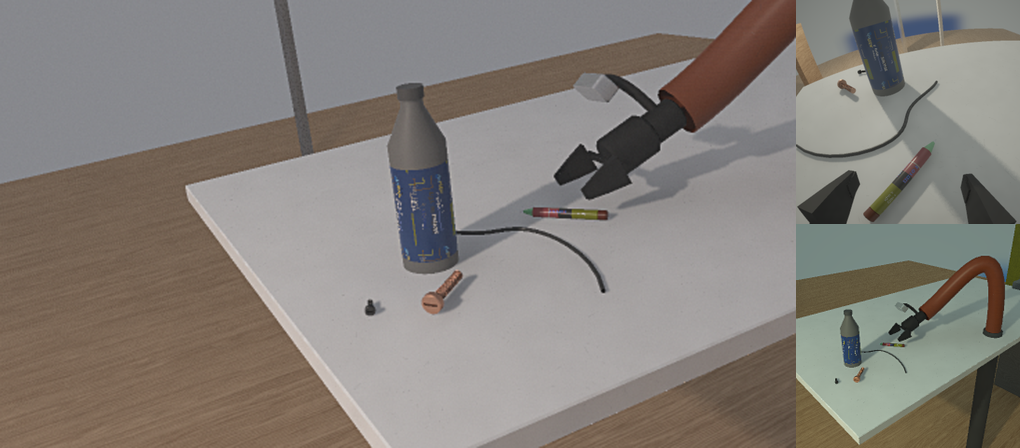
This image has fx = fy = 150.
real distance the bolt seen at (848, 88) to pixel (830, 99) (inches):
2.4
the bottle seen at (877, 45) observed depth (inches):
8.0
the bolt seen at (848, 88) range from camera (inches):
11.4
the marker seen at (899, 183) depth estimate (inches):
5.0
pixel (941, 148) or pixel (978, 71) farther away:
pixel (978, 71)
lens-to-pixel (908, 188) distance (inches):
5.3
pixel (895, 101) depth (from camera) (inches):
9.7
